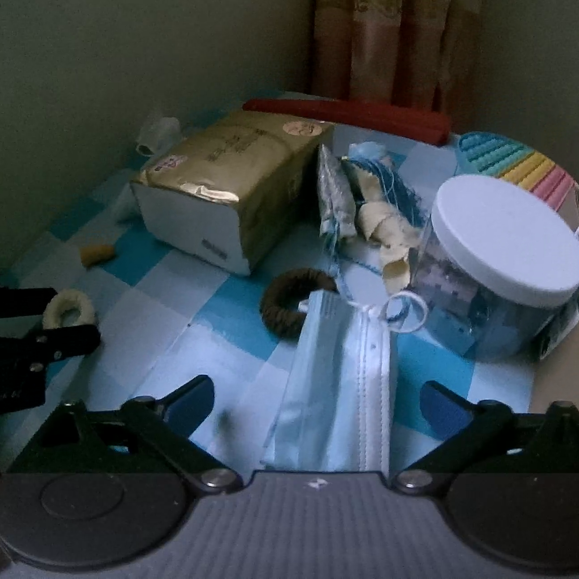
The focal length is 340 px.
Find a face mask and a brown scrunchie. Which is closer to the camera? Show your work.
Face mask: at (333, 424), depth ≈ 12.9 cm
Brown scrunchie: at (293, 286), depth ≈ 19.4 cm
Depths: 12.9 < 19.4
Closer to the camera: face mask
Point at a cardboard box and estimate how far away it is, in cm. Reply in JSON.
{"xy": [221, 197], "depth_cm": 16.8}
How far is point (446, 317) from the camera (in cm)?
17.6
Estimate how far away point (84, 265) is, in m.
0.205
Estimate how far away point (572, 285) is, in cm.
13.1
